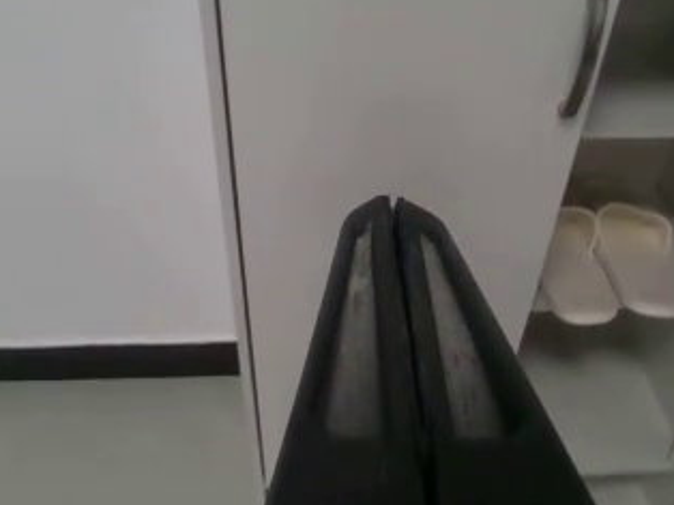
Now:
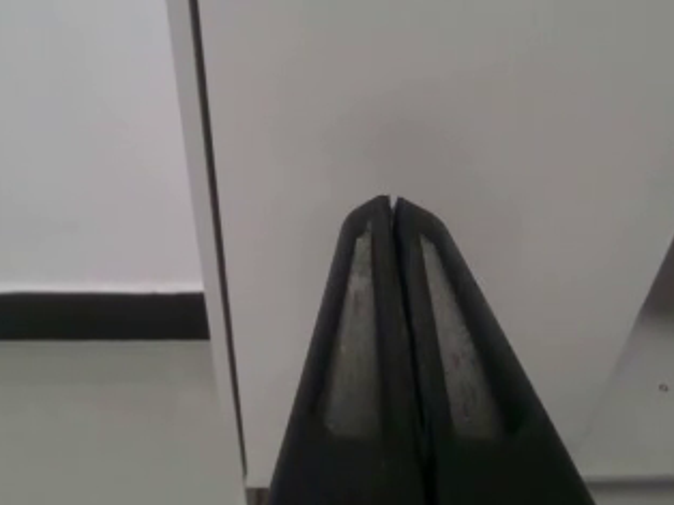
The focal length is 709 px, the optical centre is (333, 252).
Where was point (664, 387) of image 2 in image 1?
[558, 411]
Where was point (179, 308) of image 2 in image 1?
[215, 354]
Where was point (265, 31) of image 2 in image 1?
[283, 250]
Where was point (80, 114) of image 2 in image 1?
[142, 226]
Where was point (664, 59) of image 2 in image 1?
[500, 253]
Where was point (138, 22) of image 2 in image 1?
[185, 169]
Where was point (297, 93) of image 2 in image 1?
[301, 276]
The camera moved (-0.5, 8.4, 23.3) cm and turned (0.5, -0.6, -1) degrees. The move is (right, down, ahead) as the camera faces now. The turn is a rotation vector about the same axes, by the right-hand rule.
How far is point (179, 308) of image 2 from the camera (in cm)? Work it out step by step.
In image 1: (215, 354)
Lens distortion: small
With the camera's turn undone = (215, 354) rotated by (-0.5, 0.6, 1) degrees = (221, 358)
Shift in y = 358 − 308 = 50 px
Pixels from centre = 358 − 252 = 106 px
Depth = (focal length × move down − pixels from centre × move ahead) ÷ shift = (709 × 8.4 − 106 × 23.3) ÷ 50 = (5955.6 − 2469.8) ÷ 50 = 3485.8 ÷ 50 = 69.7 cm
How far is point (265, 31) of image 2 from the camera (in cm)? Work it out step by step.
In image 1: (283, 250)
Lens distortion: small
With the camera's turn undone = (283, 250) rotated by (-0.5, 0.6, 1) degrees = (290, 255)
Shift in y = 255 − 31 = 224 px
Pixels from centre = 255 − 252 = 3 px
Depth = (focal length × move down − pixels from centre × move ahead) ÷ shift = (709 × 8.4 − 3 × 23.3) ÷ 224 = (5955.6 − 69.9) ÷ 224 = 5885.7 ÷ 224 = 26.3 cm
